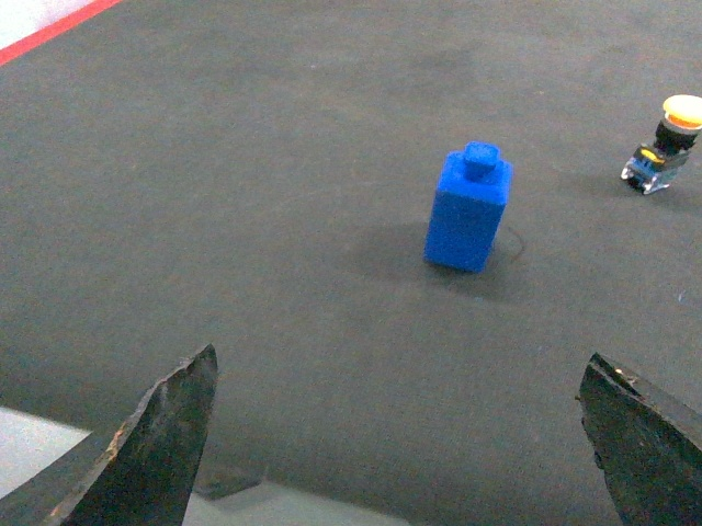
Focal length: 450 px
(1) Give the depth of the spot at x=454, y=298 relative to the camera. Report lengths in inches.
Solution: 12.6 in
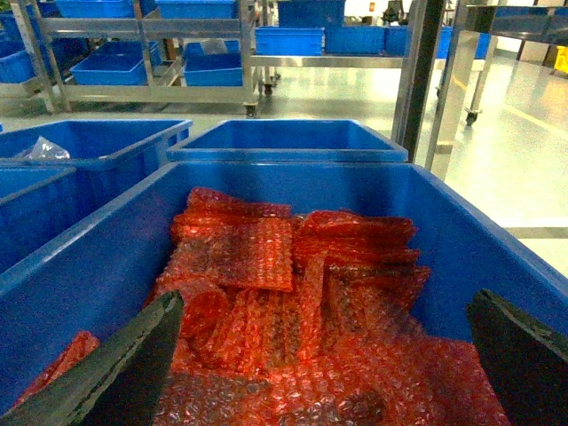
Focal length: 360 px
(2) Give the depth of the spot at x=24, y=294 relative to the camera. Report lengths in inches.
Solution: 8.4 in
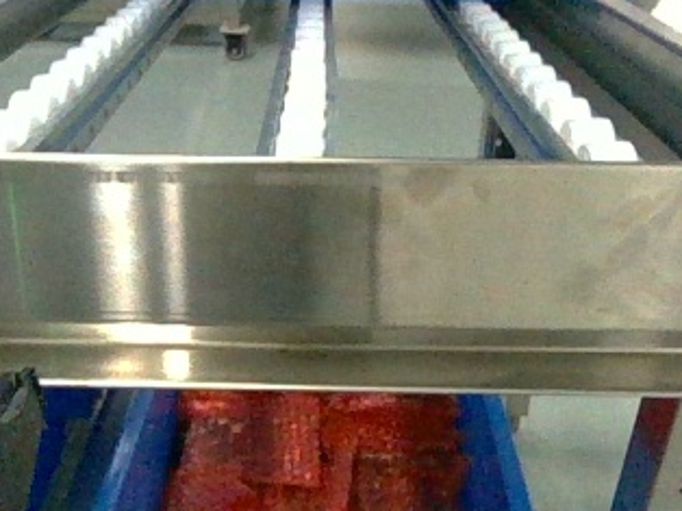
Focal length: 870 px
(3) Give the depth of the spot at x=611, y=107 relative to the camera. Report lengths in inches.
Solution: 22.8 in
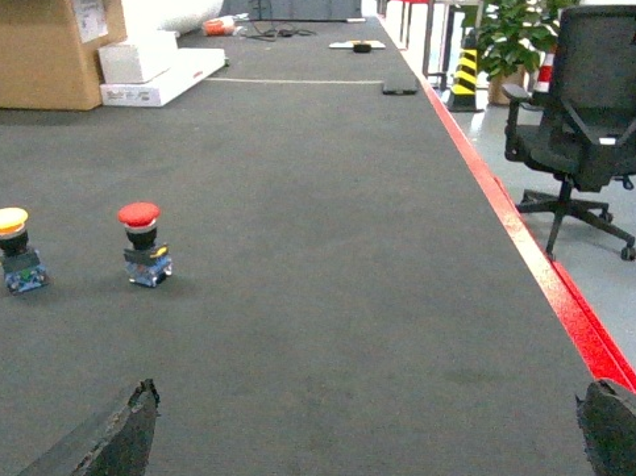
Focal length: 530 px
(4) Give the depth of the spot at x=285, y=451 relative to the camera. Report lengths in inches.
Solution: 13.7 in
